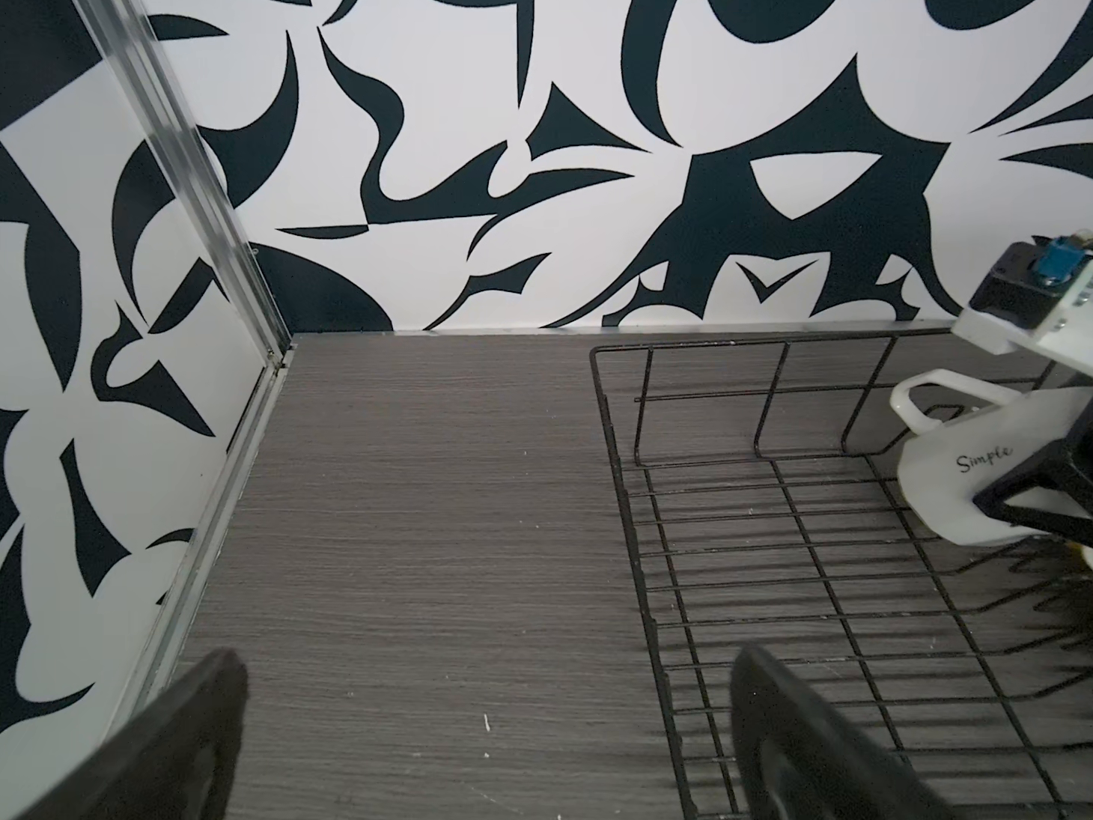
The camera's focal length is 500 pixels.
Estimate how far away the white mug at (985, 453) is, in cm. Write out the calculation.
Real size ≈ 10.6 cm
Edge pixels: (975, 544), (993, 384)
Apparent size = sqrt((993 - 975)^2 + (544 - 384)^2) = 161 px
Distance = focal length * real size / apparent size = 500 * 10.6 / 161 = 32.9 cm
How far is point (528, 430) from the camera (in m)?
0.509
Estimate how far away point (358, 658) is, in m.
0.387
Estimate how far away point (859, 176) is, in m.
0.487
